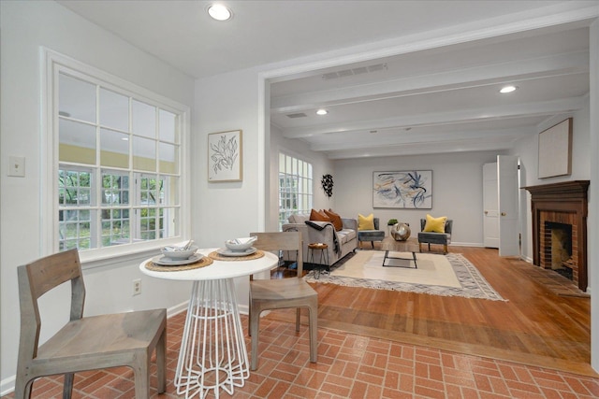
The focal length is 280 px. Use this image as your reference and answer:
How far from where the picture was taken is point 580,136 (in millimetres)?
3719

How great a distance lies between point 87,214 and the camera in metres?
2.56

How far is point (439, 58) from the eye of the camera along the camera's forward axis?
2705 millimetres

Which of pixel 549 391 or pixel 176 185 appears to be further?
pixel 176 185

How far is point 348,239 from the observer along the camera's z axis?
5.43 meters

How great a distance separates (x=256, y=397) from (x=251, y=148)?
2063 mm

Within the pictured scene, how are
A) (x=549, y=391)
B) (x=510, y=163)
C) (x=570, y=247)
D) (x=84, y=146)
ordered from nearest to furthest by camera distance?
1. (x=549, y=391)
2. (x=84, y=146)
3. (x=570, y=247)
4. (x=510, y=163)

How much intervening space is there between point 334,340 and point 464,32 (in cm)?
258

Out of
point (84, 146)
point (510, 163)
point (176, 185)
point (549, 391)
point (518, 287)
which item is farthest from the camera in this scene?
point (510, 163)

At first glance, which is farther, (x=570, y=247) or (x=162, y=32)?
(x=570, y=247)

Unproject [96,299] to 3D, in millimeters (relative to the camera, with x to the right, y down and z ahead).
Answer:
(-1527, 754, 2139)

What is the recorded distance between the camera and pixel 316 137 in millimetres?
6086

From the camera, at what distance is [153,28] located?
2.21 m

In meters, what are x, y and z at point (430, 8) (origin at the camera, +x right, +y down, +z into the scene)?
(0.91, -1.34, 1.99)

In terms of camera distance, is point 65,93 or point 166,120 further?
point 166,120

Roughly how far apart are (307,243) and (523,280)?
10.1ft

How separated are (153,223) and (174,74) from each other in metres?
1.52

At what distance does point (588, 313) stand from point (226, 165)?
3.87 meters

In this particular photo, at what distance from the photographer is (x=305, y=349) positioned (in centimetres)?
213

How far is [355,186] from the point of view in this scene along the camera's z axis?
8164 mm

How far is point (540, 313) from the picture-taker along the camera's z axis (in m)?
2.81

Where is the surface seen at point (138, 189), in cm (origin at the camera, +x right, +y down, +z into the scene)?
(-148, -10, 262)

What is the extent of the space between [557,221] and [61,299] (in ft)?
19.3
